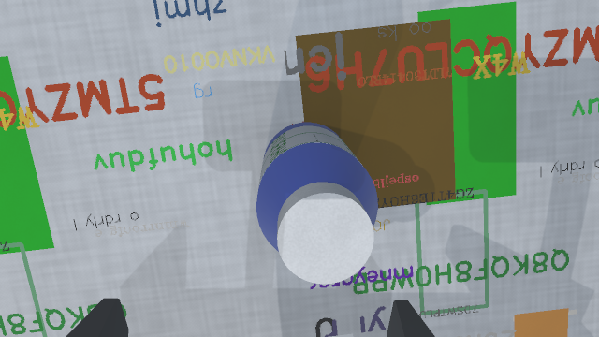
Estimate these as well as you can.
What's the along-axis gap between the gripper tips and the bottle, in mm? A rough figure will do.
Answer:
19 millimeters
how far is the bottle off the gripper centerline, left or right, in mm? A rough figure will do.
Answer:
18 millimeters right
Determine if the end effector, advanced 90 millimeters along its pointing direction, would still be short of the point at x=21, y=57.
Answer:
Yes
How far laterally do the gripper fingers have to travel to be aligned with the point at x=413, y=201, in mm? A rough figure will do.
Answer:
75 millimeters right
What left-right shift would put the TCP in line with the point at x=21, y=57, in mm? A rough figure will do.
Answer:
123 millimeters left
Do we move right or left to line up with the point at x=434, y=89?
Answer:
Right
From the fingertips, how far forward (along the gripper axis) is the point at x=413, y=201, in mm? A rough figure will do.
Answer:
107 millimeters
